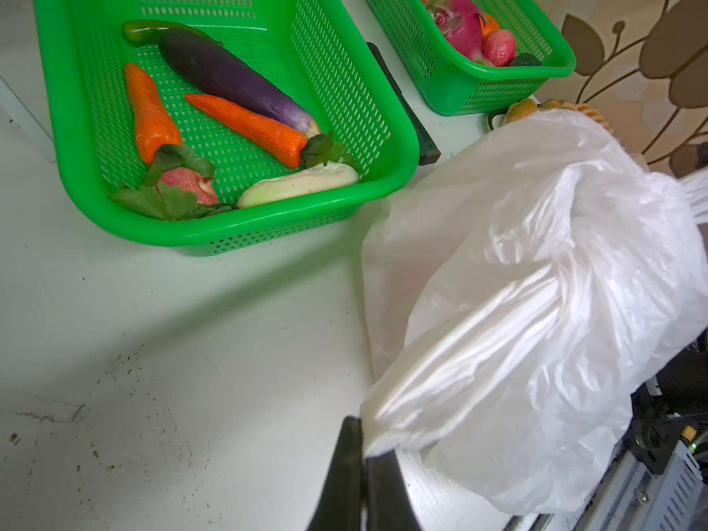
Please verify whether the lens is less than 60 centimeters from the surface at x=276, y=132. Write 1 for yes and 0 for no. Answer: 1
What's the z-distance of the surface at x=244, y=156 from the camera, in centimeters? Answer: Roughly 33.2 centimeters from the viewpoint.
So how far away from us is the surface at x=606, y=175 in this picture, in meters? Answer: It's roughly 0.120 meters from the lens.
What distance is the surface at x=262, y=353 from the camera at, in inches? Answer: Around 10.3 inches.
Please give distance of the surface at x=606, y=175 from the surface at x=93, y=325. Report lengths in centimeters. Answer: About 34.3 centimeters apart.
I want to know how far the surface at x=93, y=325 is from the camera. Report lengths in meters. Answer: Its depth is about 0.241 meters.
